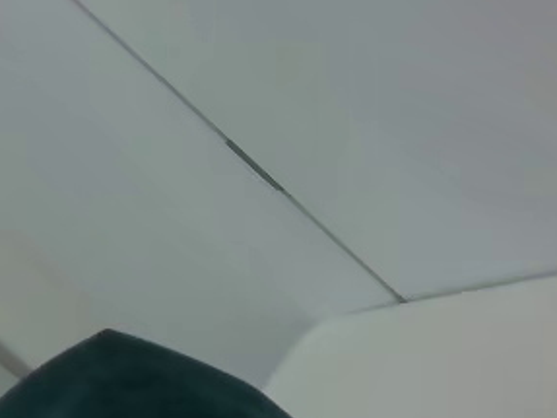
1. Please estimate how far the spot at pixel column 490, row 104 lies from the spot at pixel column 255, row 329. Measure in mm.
341
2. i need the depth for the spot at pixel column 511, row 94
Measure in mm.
503
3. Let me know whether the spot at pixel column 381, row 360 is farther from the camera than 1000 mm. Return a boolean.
False
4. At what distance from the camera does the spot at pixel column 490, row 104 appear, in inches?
20.2
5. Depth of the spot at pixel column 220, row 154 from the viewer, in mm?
647
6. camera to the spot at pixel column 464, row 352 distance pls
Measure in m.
0.617
